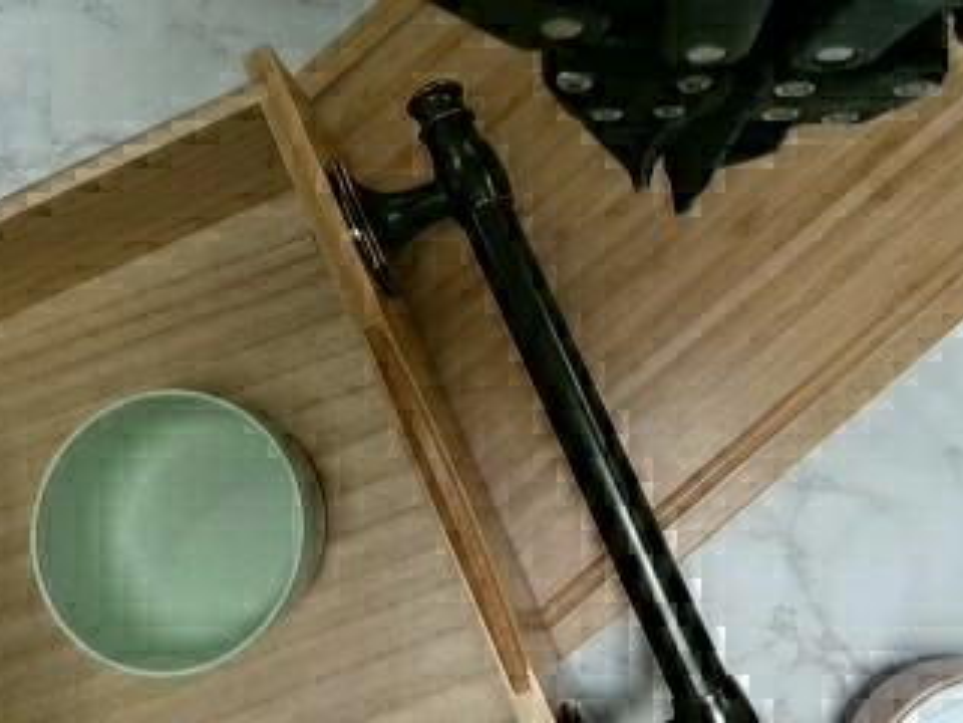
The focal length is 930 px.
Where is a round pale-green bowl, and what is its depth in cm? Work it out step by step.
Location: (179, 531)
Edge pixels: (66, 633), (273, 426)
Span in pixels = √((273 − 66)² + (633 − 426)²) = 293 px
Actual span ≈ 11.8 cm
Depth = focal length × actual span / span in pixels = 930 × 11.8 / 293 = 37.5 cm
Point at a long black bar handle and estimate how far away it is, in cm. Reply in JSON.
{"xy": [558, 375], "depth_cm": 35.4}
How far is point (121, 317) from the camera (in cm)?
42.5
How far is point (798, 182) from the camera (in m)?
0.424
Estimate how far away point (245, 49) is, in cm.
46.1
